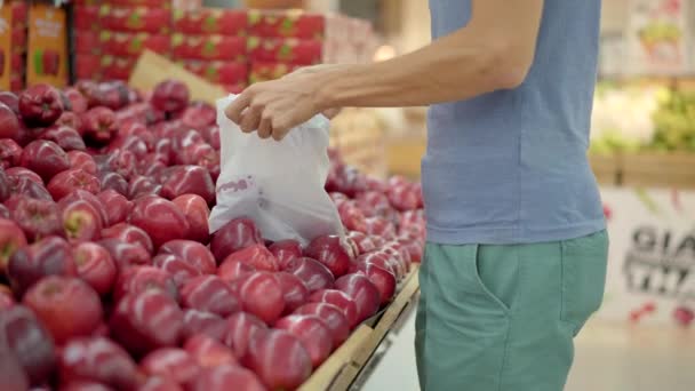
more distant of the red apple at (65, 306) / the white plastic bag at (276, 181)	the white plastic bag
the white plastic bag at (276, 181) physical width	22 cm
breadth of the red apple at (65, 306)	9 cm
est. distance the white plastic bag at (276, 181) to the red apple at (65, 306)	43 cm
